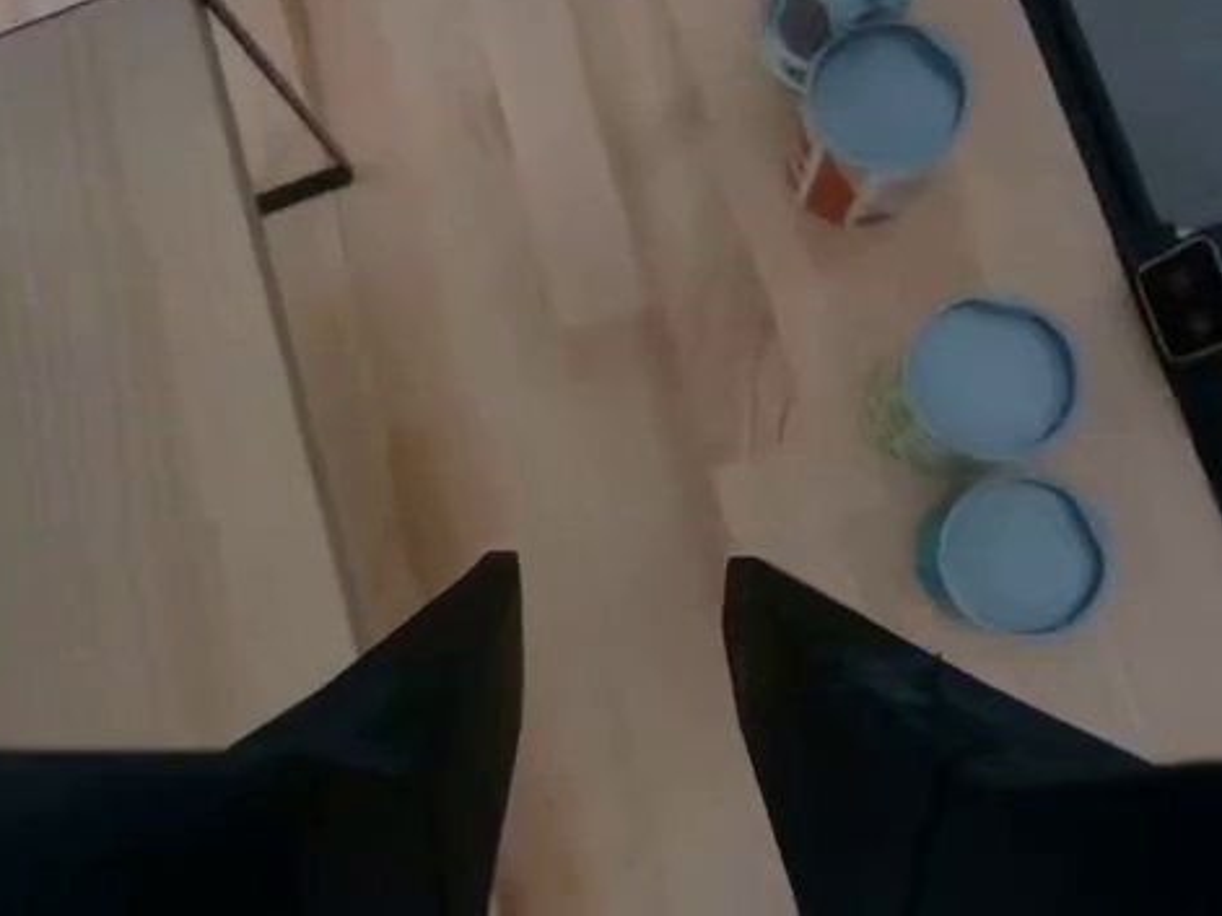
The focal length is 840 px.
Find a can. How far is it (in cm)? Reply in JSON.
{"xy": [883, 107], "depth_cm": 32.9}
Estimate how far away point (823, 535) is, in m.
0.36
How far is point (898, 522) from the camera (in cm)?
35.7
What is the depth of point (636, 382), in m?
0.38
